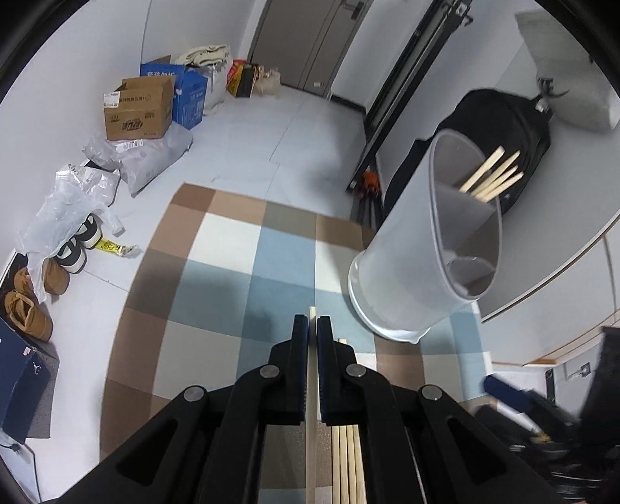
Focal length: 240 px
Given the checked tablecloth at (228, 280) and pixel (169, 86), the farther one from the lens is pixel (169, 86).
Between pixel (357, 100) and pixel (380, 174), the lens is nearest to pixel (380, 174).
Pixel (155, 342) sits 15.1 centimeters from the camera.
The camera's distance to pixel (250, 81) comes out to 135.3 centimeters.
Of pixel (198, 101) and pixel (318, 264), the camera is closer to pixel (318, 264).
